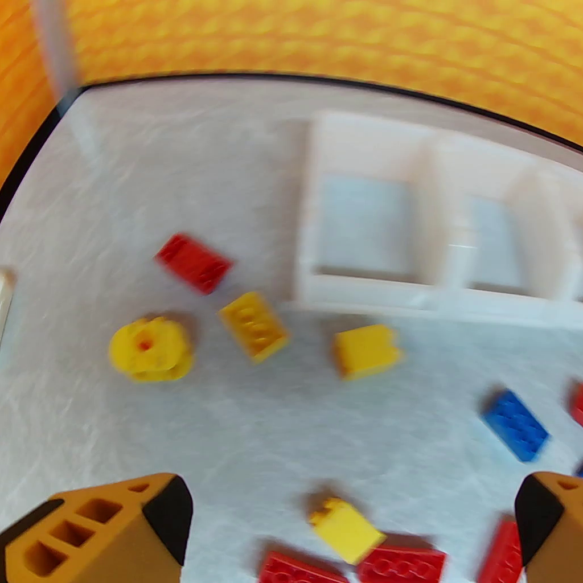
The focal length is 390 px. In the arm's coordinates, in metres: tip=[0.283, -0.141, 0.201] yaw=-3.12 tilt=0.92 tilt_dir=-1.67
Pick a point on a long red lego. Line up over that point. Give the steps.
Long red lego: pixel (389, 563)
Going straight down, the gripper lands at: (286, 475)
Offset right in the image ≈ 0.071 m
Offset up in the image ≈ -0.073 m
Image right, in the arm's axes = (cos(yaw), sin(yaw)) = (cos(-3.12), sin(-3.12)) = (-1.000, -0.022)
Image up, in the arm's axes = (-sin(yaw), cos(yaw)) = (0.022, -1.000)
Move = offset right × image right + offset up × image up = 0.071 × (-1.000, -0.022) + (-0.073) × (0.022, -1.000) = (-0.073, 0.071) m
Target = tip + move = (0.283, -0.141) + (-0.073, 0.071) = (0.210, -0.070) m
Length of the move = √((-0.073)² + 0.071²) = 0.102 m
Lined up to begin with (within 0.02 m)? 0.102 ≥ 0.02, so no
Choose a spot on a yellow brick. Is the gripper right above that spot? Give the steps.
Yellow brick: pixel (364, 350)
Going straight down, the gripper lands at: (286, 475)
Offset right in the image ≈ 0.055 m
Offset up in the image ≈ 0.091 m
Image right, in the arm's axes = (cos(yaw), sin(yaw)) = (cos(-3.12), sin(-3.12)) = (-1.000, -0.022)
Image up, in the arm's axes = (-sin(yaw), cos(yaw)) = (0.022, -1.000)
Move = offset right × image right + offset up × image up = 0.055 × (-1.000, -0.022) + 0.091 × (0.022, -1.000) = (-0.053, -0.092) m
Target = tip + move = (0.283, -0.141) + (-0.053, -0.092) = (0.230, -0.233) m
Length of the move = √((-0.053)² + (-0.092)²) = 0.106 m
Lined up (within 0.02 m)? 0.106 ≥ 0.02, so no
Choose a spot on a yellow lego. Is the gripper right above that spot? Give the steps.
Yellow lego: pixel (255, 327)
Going straight down, the gripper lands at: (286, 475)
Offset right in the image ≈ -0.026 m
Offset up in the image ≈ 0.110 m
Image right, in the arm's axes = (cos(yaw), sin(yaw)) = (cos(-3.12), sin(-3.12)) = (-1.000, -0.022)
Image up, in the arm's axes = (-sin(yaw), cos(yaw)) = (0.022, -1.000)
Move = offset right × image right + offset up × image up = -0.026 × (-1.000, -0.022) + 0.110 × (0.022, -1.000) = (0.028, -0.109) m
Target = tip + move = (0.283, -0.141) + (0.028, -0.109) = (0.311, -0.250) m
Length of the move = √(0.028² + (-0.109)²) = 0.113 m
Lined up (within 0.02 m)? 0.113 ≥ 0.02, so no
